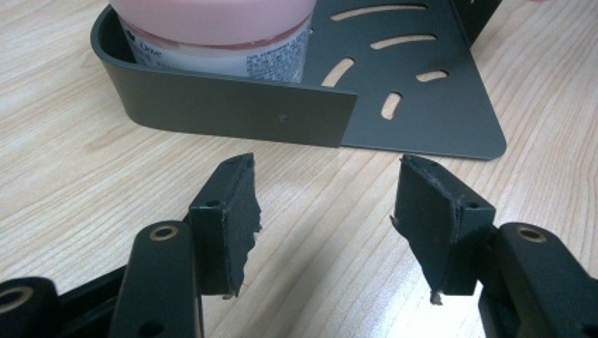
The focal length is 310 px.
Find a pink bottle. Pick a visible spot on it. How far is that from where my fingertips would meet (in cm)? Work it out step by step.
Where the fingertips would meet: pixel (325, 189), depth ≈ 11.4 cm
Pink bottle: pixel (240, 38), depth ≈ 12.0 cm
Ahead = object depth - fingertip depth = 12.0 - 11.4 = 0.6 cm
Right of the fingertips ≈ -3.3 cm
Down from the fingertips ≈ -5.9 cm
Distance = √(ahead² + right² + down²) = √(0.6² + (-3.3)² + (-5.9)²) = 6.8 cm
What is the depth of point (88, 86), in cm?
17.1
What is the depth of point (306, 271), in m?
0.131
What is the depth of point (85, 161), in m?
0.147
